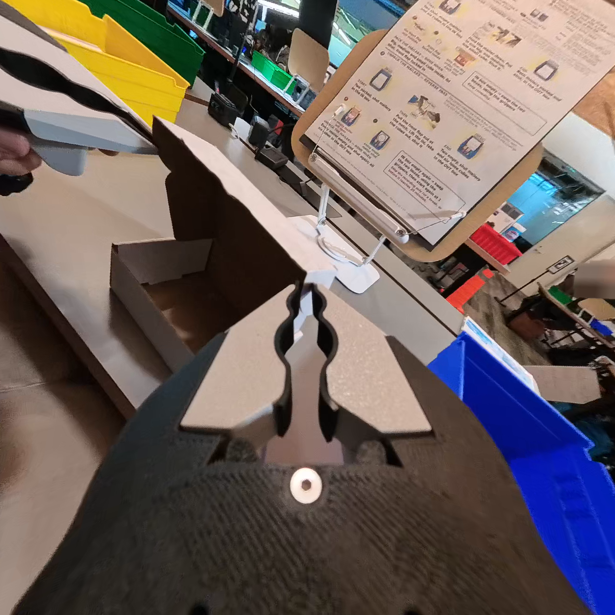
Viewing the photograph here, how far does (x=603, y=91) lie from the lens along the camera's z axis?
4.369m

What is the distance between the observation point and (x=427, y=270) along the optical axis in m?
3.534

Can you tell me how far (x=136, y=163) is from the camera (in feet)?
1.330

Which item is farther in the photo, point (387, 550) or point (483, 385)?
point (483, 385)

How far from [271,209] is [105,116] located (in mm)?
115

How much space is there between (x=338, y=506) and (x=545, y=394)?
2.970 metres

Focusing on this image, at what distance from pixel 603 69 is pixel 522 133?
146 millimetres

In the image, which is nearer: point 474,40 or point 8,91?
point 8,91

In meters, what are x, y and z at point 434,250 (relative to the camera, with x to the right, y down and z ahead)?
(0.198, -0.090, 0.403)

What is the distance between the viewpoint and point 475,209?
383 mm

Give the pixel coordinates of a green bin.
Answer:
(159, 33)

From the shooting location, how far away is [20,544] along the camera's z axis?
17.1 cm

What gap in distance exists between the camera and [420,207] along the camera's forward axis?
39.7 cm

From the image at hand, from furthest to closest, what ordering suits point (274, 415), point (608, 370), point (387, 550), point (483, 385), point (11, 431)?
point (608, 370) > point (483, 385) > point (11, 431) > point (274, 415) > point (387, 550)

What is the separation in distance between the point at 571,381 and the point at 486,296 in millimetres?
2542

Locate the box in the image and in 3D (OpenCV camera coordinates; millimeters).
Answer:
(139,299), at (-143, -7, 220)

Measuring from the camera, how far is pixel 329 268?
5.99 inches

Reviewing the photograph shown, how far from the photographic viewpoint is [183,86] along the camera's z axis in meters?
0.468

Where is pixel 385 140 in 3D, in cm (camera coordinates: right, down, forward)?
(12.2, -26.2, 40.4)
